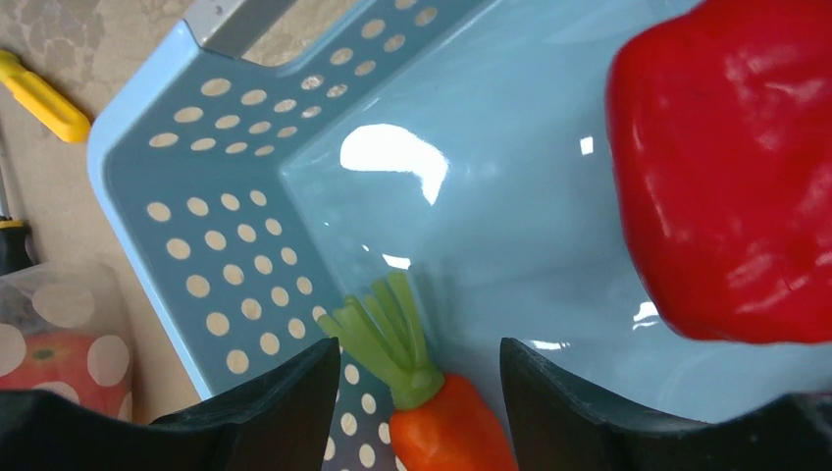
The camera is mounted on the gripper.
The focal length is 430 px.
Prompt: What lateral offset do the fingertips have to make up to be aligned with the light blue basket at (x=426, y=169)?
Response: right by 4 mm

Prompt: Are the jaws nearer the carrot or the red pepper?
Response: the carrot

Prompt: After a 47 mm push forward along its pointing axis, is the end effector still shy of the light blue basket? (yes/no)
Response: yes

